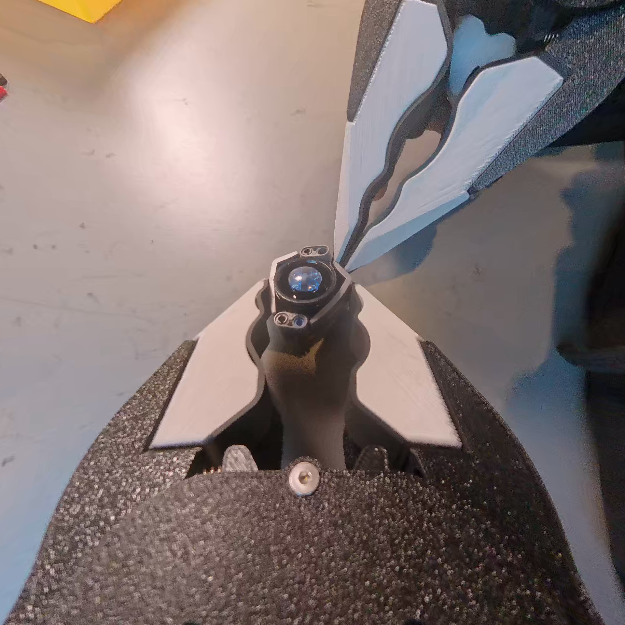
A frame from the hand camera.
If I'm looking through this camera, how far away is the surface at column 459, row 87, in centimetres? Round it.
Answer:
Roughly 11 centimetres
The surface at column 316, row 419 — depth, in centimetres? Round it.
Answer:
Roughly 14 centimetres
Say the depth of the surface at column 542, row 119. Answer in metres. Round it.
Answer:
Roughly 0.09 metres
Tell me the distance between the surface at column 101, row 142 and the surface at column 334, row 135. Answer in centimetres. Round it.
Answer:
Roughly 16 centimetres
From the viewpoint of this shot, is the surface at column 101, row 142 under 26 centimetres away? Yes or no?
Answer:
Yes
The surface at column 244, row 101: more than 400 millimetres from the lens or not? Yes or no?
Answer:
No
